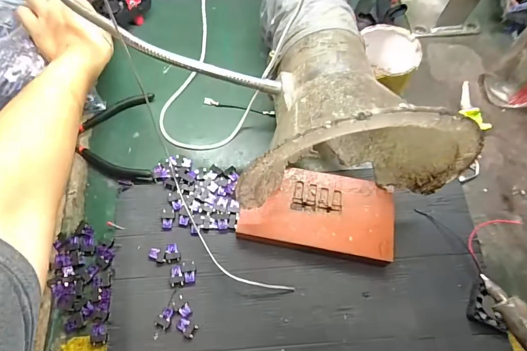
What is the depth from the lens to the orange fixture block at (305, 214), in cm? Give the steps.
Opposite edges: (240, 208), (394, 236)
Physical size parallel to the image plane ≈ 18.0 cm
Apparent size = √((394 - 240)² + (236 - 208)²) = 157 px
Focal length ≈ 350 px
Distance from the camera = focal length × physical size / apparent size = 350 × 18.0 / 157 = 40.1 cm
